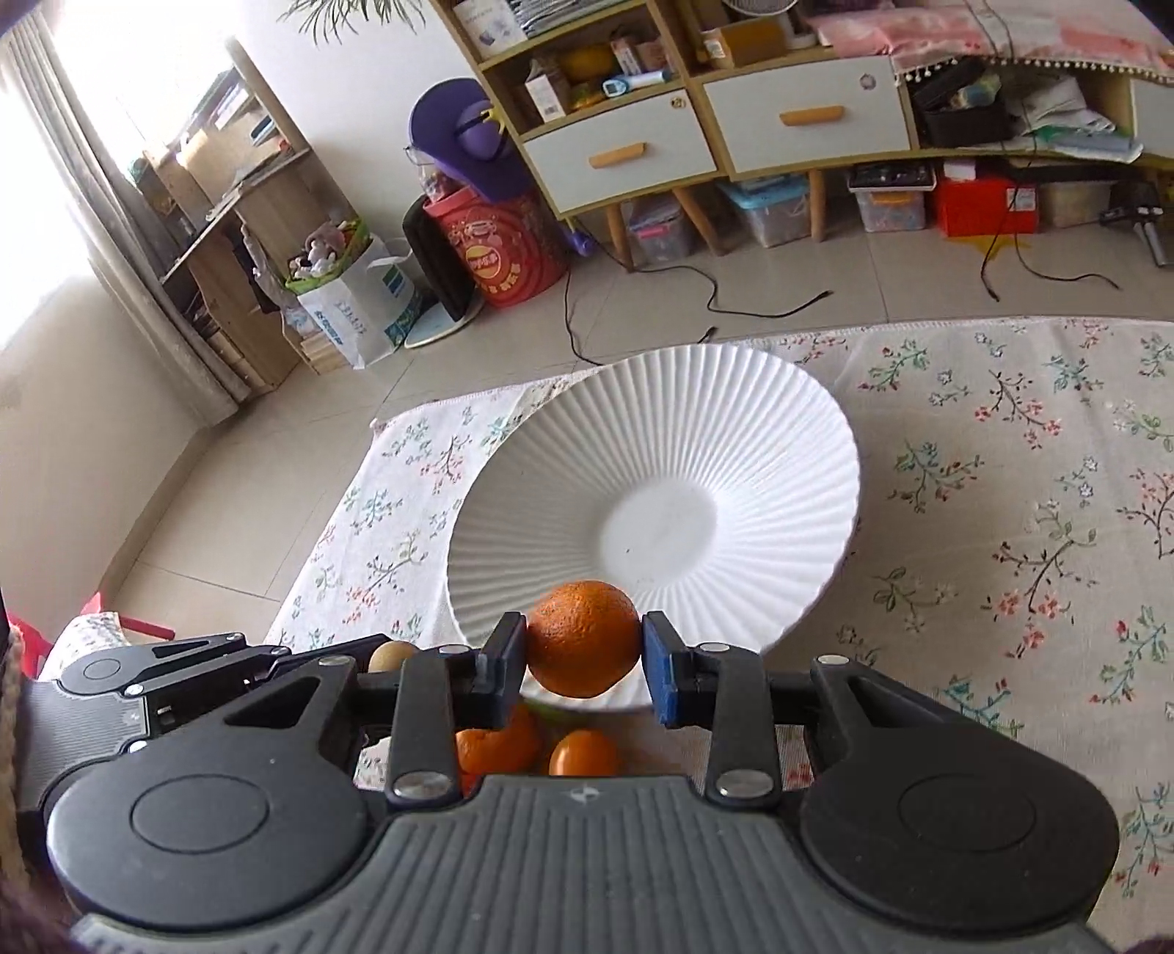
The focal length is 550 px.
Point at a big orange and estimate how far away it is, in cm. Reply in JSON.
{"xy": [585, 627], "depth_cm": 13.0}
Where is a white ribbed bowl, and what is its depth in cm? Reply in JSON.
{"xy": [695, 478], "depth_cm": 27.9}
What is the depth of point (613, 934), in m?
0.036
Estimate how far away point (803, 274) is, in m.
0.906
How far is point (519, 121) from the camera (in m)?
0.908
